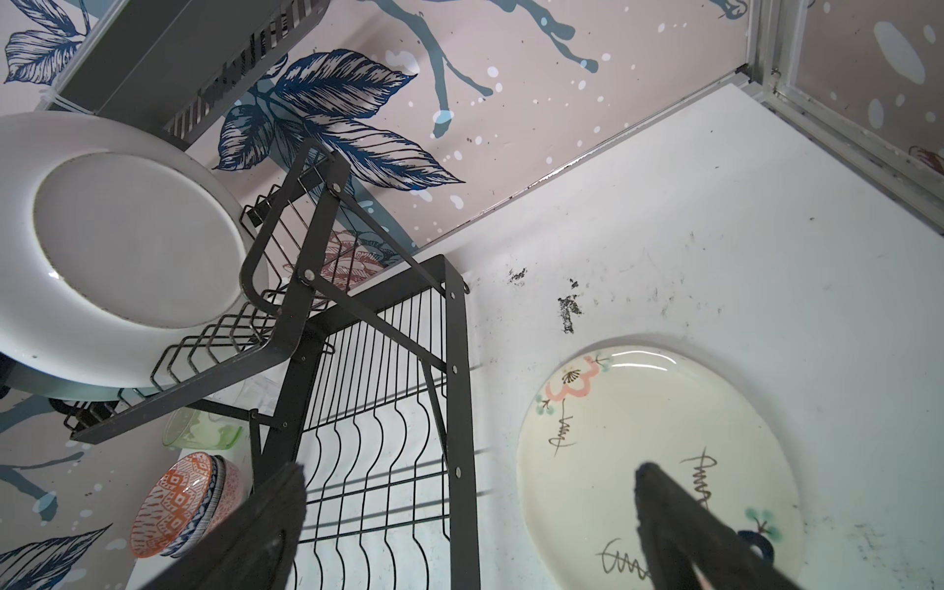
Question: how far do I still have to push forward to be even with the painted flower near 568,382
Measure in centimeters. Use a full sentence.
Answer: Only counting the approach direction, the painted flower near 568,382 is forward of the fingertip plane by 19.2 cm.

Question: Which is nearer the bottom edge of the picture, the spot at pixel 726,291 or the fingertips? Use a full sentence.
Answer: The fingertips are nearer the bottom of the picture than the spot at pixel 726,291.

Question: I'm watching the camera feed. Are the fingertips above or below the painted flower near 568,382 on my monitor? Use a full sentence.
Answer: The fingertips appear below the painted flower near 568,382 in the 2D image.

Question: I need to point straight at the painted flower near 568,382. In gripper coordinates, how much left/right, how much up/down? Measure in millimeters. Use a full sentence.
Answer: The sideways and vertical offset from the gripper's axis to the painted flower near 568,382 is 100 mm right and 136 mm down.

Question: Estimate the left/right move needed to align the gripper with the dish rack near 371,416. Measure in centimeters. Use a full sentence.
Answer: Relative to the jaws, the side-to-side position of the dish rack near 371,416 is 12.8 cm left.

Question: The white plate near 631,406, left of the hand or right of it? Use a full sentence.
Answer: Aligning the TCP with the white plate near 631,406 requires a shift to the right.

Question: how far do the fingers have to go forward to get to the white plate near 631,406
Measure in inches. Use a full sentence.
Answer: Along where the gripper points, the separation between its tips and the white plate near 631,406 is 6.2 in.

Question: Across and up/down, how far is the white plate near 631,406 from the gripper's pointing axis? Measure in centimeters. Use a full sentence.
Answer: In the end effector's frame, pointing the fingers straight at the white plate near 631,406 calls for a shift of 14.7 cm right and 13.4 cm down.

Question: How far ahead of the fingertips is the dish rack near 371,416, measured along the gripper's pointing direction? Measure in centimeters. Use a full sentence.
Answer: For the fingertips to be even with the dish rack near 371,416, the arm must advance 26.3 cm.

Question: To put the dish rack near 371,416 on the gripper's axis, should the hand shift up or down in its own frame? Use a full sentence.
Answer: To aim directly at the dish rack near 371,416, the end effector must shift, in its own frame, down.

